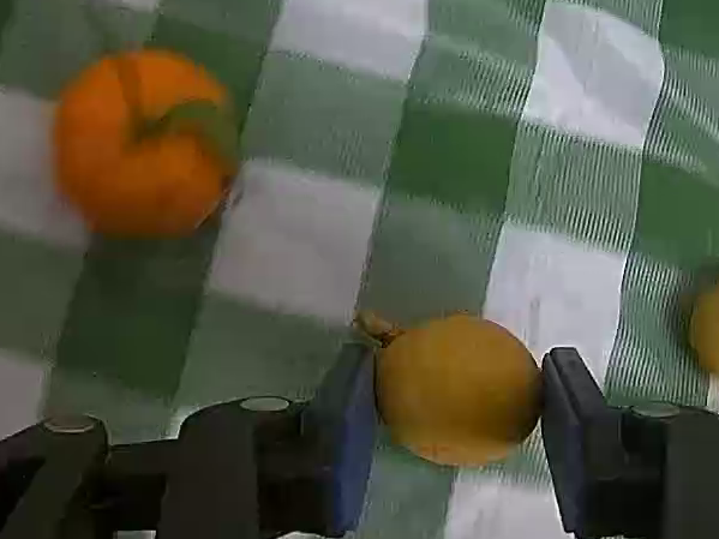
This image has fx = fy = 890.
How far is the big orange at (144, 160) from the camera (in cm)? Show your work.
Physical size: about 3.7 cm
Edge pixels: (144, 49), (144, 235)
Size in pixels = 235 - 49 = 186 px
Distance from the camera = focal length * physical size / size in pixels = 890 * 3.7 / 186 = 17.7 cm
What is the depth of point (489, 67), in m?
0.208
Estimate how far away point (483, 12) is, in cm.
21.1
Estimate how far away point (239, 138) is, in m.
0.190
